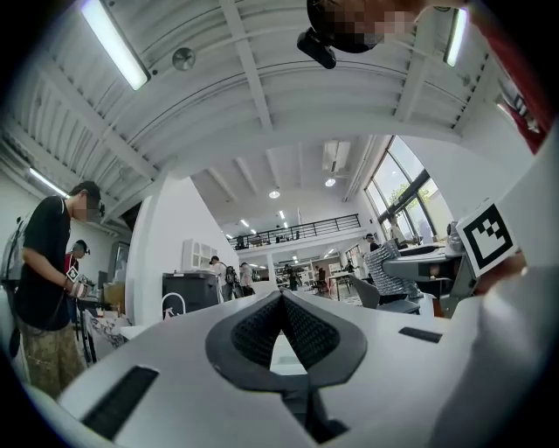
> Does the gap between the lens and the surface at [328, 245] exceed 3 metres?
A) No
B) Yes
B)
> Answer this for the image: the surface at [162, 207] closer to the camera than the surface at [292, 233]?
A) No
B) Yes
B)
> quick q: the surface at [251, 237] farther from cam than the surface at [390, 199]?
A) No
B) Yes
B)
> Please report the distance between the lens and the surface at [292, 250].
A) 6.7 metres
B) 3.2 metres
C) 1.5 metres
A)
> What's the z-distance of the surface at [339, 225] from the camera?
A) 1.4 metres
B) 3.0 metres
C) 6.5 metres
C)
